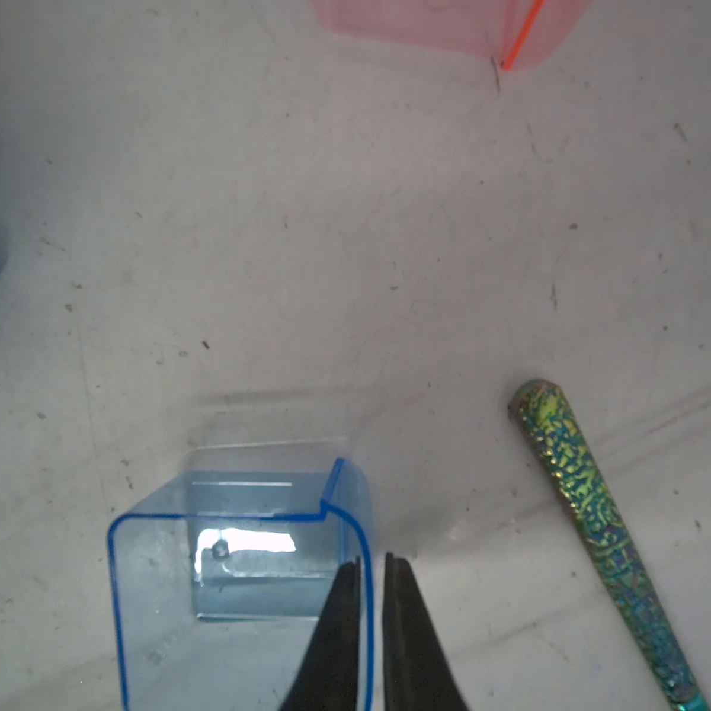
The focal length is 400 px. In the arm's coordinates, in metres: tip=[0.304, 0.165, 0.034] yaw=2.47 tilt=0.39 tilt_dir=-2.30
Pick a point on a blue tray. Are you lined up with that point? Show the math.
Blue tray: pixel (240, 553)
Going straight down, the gripper lands at: (374, 536)
Error right in the image ≈ -0.037 m
Error up in the image ≈ -0.003 m
Image right, in the arm's axes = (cos(yaw), sin(yaw)) = (cos(2.47), sin(2.47)) = (-0.783, 0.622)
Image up, in the arm's axes = (-sin(yaw), cos(yaw)) = (-0.622, -0.783)
Move = error right × image right + error up × image up = -0.037 × (-0.783, 0.622) + (-0.003) × (-0.622, -0.783) = (0.031, -0.021) m
New position = tip + move = (0.304, 0.165) + (0.031, -0.021) = (0.335, 0.144) m
Distance to move = √(0.031² + (-0.021)²) = 0.037 m
Lined up (within 0.02 m)? 0.037 ≥ 0.02, so no
